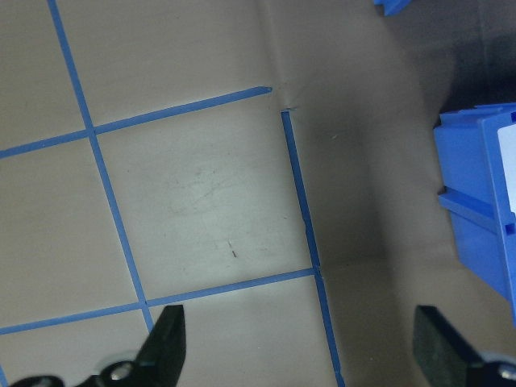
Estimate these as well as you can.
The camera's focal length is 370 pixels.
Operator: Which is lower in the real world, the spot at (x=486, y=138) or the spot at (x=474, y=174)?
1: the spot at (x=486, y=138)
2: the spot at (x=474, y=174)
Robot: 2
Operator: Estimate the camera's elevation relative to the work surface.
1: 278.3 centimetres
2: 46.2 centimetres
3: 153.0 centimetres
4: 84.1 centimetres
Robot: 2
